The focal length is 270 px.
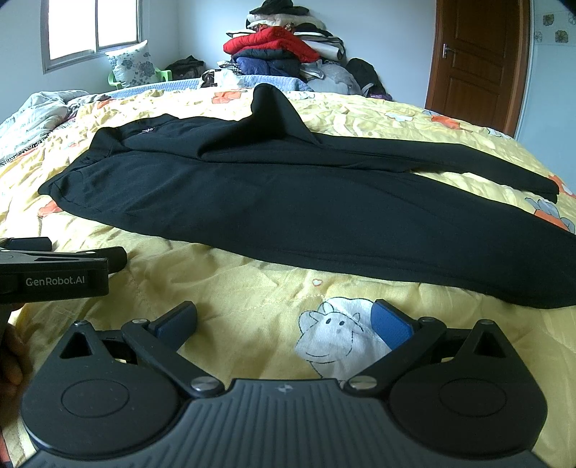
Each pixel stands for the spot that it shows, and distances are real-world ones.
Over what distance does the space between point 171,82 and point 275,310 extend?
1.323 m

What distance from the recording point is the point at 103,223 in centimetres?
20.1

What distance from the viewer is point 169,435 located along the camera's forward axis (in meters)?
0.037

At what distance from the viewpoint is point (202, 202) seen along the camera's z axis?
0.725ft

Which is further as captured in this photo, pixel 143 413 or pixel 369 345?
pixel 369 345

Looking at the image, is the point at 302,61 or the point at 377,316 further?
the point at 302,61

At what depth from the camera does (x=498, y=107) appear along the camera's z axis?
1633 mm

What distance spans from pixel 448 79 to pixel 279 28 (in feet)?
4.886

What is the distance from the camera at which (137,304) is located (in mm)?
140

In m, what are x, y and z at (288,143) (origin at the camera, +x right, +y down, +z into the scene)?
(0.004, -0.117, 0.307)

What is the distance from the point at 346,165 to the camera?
0.876ft

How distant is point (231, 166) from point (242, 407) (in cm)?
25.7

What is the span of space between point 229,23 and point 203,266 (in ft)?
9.664

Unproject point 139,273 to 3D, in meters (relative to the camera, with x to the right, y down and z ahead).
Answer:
(-0.096, 0.021, 0.159)

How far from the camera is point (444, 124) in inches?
19.13

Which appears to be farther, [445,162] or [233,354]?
[445,162]

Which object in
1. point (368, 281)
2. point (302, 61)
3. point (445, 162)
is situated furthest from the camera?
point (302, 61)

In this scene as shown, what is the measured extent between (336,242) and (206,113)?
1.493ft

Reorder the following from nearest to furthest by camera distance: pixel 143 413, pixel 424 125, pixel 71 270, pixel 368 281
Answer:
pixel 143 413 → pixel 71 270 → pixel 368 281 → pixel 424 125

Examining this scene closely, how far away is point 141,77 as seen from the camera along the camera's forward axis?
1759mm

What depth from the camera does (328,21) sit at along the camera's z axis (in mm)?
1794

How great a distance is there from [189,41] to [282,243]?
321.8 cm

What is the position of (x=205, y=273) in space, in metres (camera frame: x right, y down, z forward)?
(-0.050, 0.019, 0.162)
